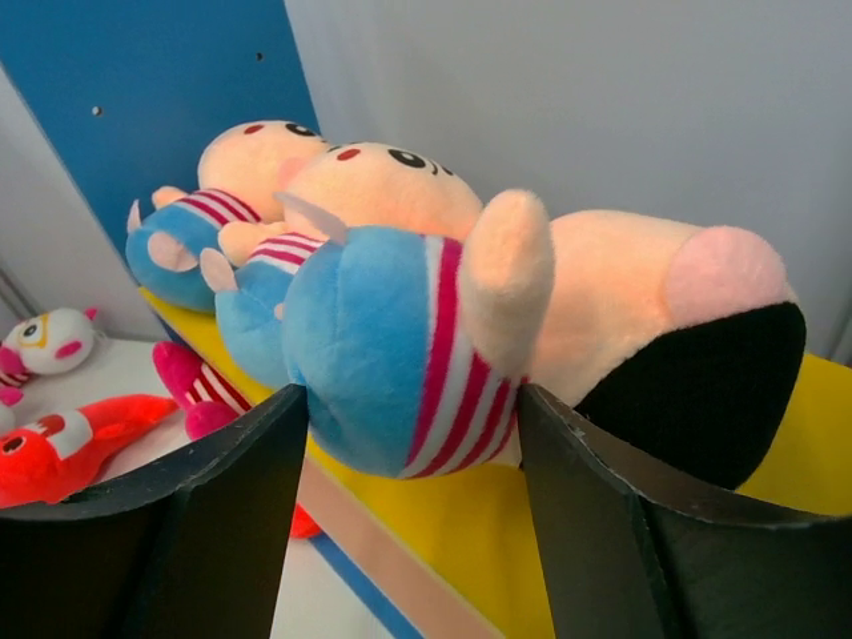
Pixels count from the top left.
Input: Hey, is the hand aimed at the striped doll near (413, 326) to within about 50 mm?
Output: Yep.
